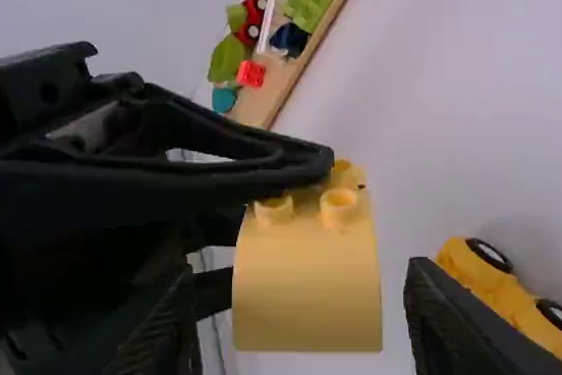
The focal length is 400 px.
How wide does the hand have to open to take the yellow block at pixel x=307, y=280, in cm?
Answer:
3.1 cm wide.
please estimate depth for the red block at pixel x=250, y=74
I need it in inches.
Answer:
The red block at pixel x=250, y=74 sits about 22.4 in away.
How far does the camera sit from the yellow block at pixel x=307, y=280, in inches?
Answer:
Looks like 3.4 in.
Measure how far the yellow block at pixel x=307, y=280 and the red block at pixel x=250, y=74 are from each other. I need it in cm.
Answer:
Best guess: 50.3 cm.
